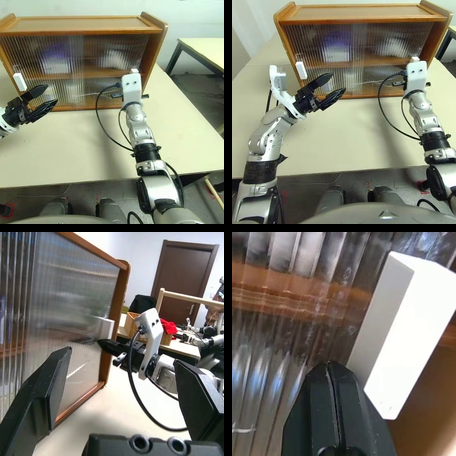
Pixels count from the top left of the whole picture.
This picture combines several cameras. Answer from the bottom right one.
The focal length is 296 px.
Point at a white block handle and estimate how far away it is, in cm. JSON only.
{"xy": [408, 333], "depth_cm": 8.4}
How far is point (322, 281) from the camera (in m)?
0.099
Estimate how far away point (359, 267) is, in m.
0.099
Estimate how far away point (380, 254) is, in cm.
9.7
